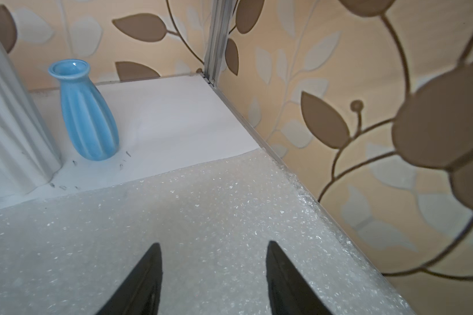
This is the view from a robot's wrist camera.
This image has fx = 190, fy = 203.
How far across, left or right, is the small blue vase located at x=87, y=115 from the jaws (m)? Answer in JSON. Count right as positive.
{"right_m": -0.160}
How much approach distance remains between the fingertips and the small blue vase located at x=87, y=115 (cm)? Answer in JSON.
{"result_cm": 17.2}
